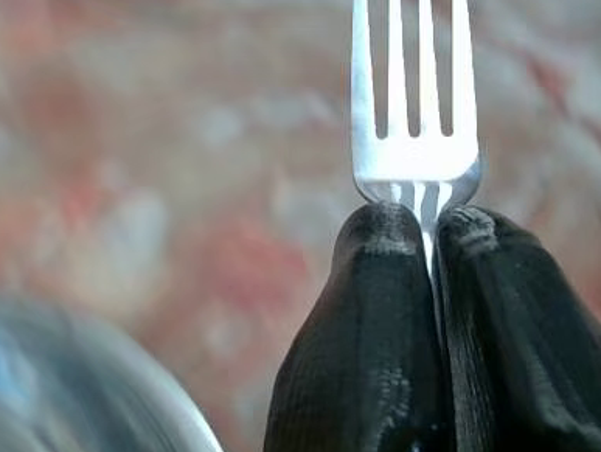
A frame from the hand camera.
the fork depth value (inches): 4.5
